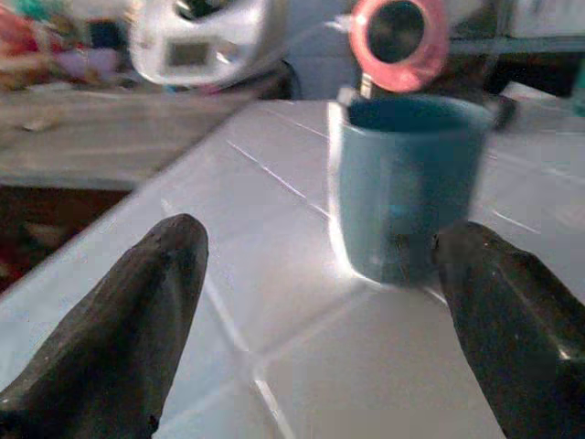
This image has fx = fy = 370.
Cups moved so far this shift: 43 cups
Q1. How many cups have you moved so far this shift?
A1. 43 cups

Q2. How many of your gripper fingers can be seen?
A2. Two

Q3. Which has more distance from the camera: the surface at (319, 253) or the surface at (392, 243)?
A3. the surface at (319, 253)

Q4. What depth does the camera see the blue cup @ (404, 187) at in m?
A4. 0.164 m

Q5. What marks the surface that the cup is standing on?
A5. Pale tile grout lines

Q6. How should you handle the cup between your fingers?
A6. Grip it gently around its sides and keep it upright in case there is something inside.

